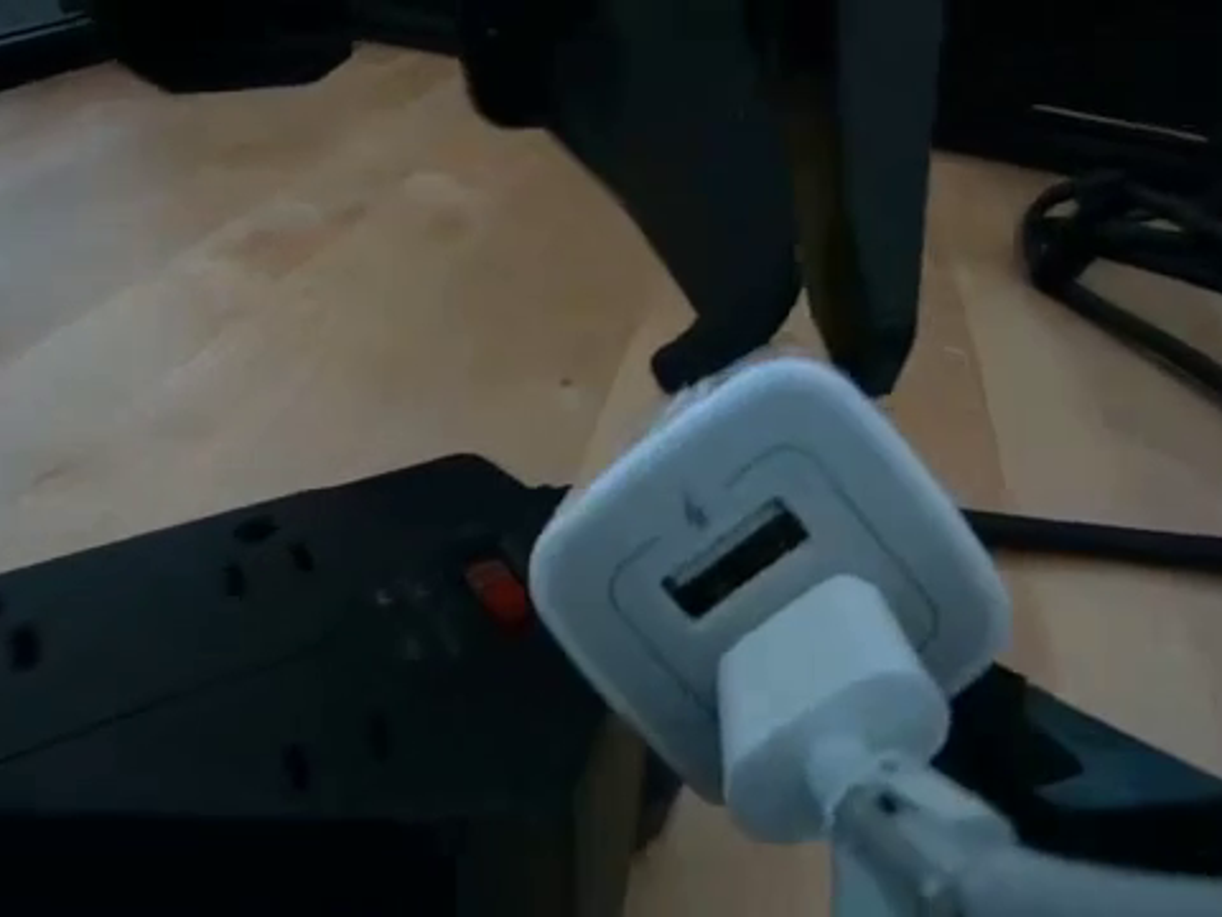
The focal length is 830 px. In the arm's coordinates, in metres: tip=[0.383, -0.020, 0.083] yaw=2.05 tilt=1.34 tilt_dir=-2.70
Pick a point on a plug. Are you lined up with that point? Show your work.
Plug: pixel (833, 694)
Where the gripper would land if lowered straight down: below the picture
Offset right in the picture ≈ 0.002 m
Offset up in the picture ≈ -0.033 m, ignoring height (the point only appears above the landing spot because of the viewpoint)
Picture right, in the arm's axes = (cos(yaw), sin(yaw)) = (cos(2.05), sin(2.05)) = (-0.461, 0.887)
Picture up, in the arm's axes = (-sin(yaw), cos(yaw)) = (-0.887, -0.461)
Move = offset right × picture right + offset up × picture up = 0.002 × (-0.461, 0.887) + (-0.033) × (-0.887, -0.461) = (0.028, 0.017) m
Goal = tip + move = (0.383, -0.020) + (0.028, 0.017) = (0.411, -0.003) m
Distance to move = √(0.028² + 0.017²) = 0.033 m
Lined up (within 0.02 m)? 0.033 ≥ 0.02, so no
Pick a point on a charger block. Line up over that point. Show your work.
Charger block: pixel (882, 510)
Where the gripper would land if lowered straight down: below the picture
Offset right in the picture ≈ 0.007 m
Offset up in the picture ≈ -0.016 m, ignoring height (the point only appears above the landing spot because of the viewpoint)
Picture right, in the arm's axes = (cos(yaw), sin(yaw)) = (cos(2.05), sin(2.05)) = (-0.461, 0.887)
Picture up, in the arm's axes = (-sin(yaw), cos(yaw)) = (-0.887, -0.461)
Move = offset right × picture right + offset up × picture up = 0.007 × (-0.461, 0.887) + (-0.016) × (-0.887, -0.461) = (0.011, 0.014) m
Goal = tip + move = (0.383, -0.020) + (0.011, 0.014) = (0.394, -0.006) m
Distance to move = √(0.011² + 0.014²) = 0.018 m
Lined up to begin with (within 0.02 m)? 0.018 < 0.02, so yes
